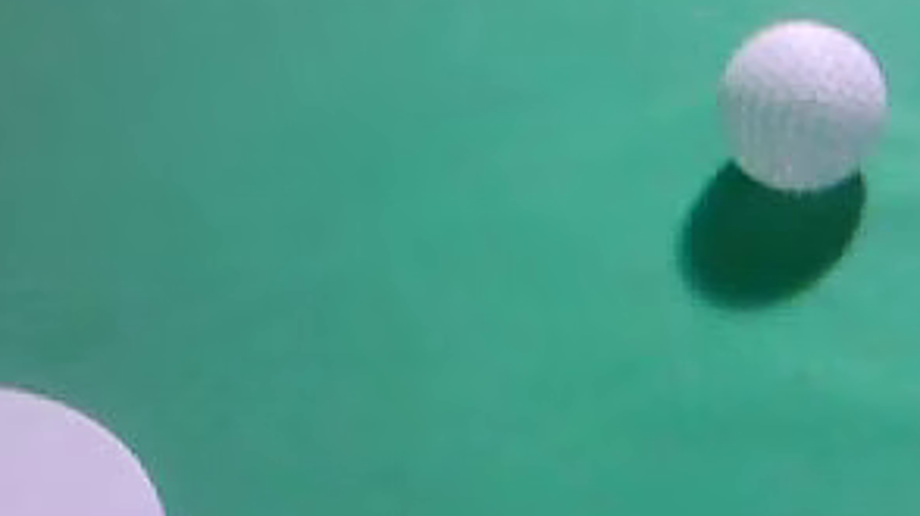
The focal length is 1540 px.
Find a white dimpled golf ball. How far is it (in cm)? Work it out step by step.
Position in the image: (805, 86)
Endpoints: (802, 23), (802, 192)
Apparent span = 192 - 23 = 169 px
Actual span: about 3.8 cm
Depth = focal length * actual span / apparent span = 1540 * 3.8 / 169 = 34.6 cm
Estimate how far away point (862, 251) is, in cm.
35.9
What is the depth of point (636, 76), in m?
0.410
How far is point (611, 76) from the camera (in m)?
0.411
